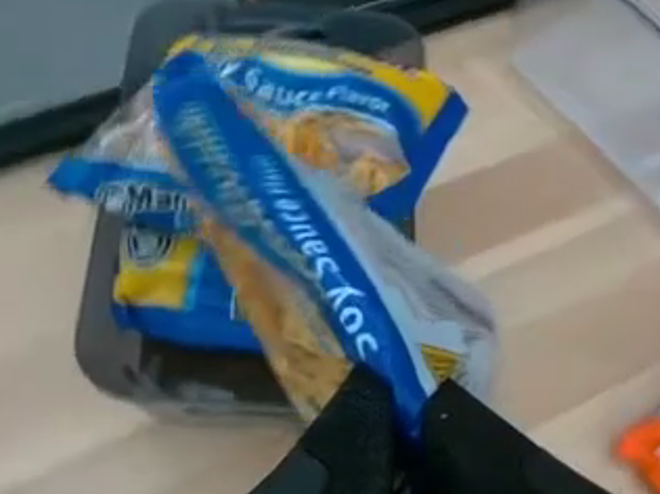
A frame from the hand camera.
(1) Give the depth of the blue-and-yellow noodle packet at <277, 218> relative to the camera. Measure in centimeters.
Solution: 11.9 centimeters.
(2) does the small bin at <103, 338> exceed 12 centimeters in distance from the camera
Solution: Yes.
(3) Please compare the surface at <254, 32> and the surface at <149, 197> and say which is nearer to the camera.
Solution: The surface at <149, 197>.
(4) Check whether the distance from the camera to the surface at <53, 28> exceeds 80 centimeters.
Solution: Yes.
